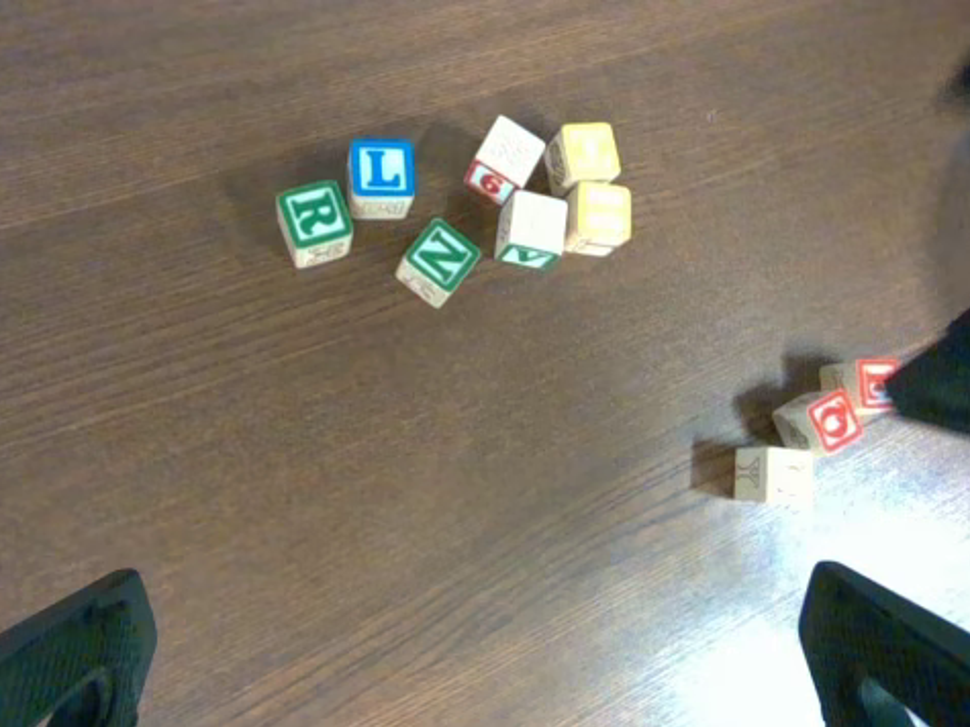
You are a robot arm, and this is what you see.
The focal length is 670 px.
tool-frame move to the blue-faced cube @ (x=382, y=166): left by 49 millimetres, up by 17 millimetres, forward by 273 millimetres
